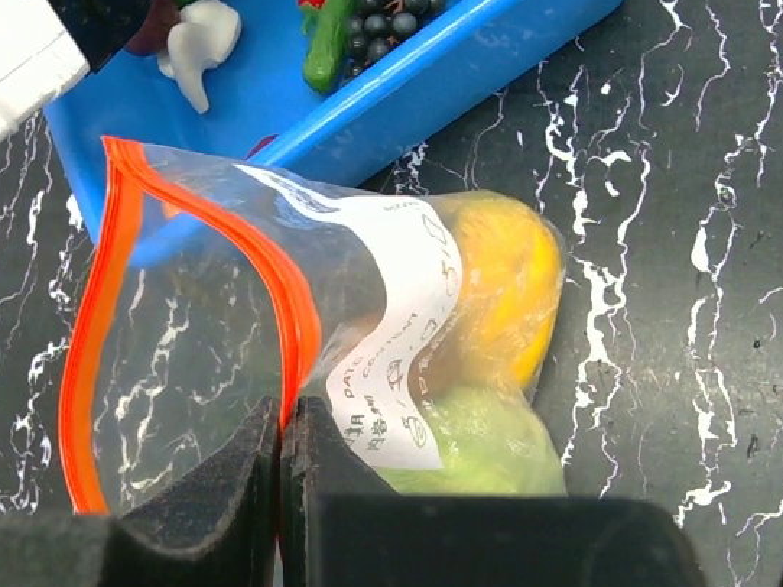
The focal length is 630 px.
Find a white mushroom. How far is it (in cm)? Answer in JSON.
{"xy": [202, 39], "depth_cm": 50.1}
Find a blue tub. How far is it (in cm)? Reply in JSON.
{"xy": [347, 133], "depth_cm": 36.6}
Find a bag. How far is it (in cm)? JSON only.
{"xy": [351, 297], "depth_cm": 16.7}
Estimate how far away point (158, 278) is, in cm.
19.8
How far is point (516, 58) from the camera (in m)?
0.389
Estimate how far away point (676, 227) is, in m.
0.372
